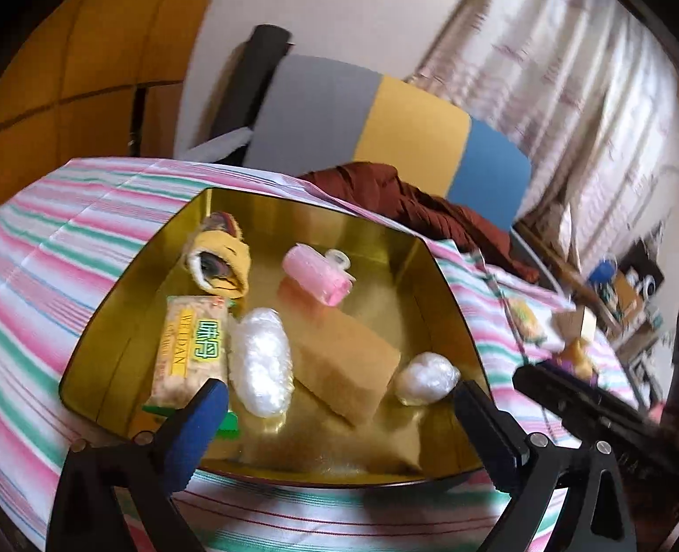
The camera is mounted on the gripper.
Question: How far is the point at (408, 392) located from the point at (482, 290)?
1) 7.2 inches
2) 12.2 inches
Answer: 2)

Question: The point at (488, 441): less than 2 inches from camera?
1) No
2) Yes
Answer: 1)

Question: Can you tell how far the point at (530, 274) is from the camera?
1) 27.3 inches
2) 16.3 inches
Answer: 1)

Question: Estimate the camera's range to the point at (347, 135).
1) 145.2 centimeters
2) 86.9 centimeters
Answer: 2)

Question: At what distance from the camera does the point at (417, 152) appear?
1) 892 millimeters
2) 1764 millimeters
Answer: 1)

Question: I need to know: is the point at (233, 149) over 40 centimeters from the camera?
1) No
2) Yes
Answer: 2)

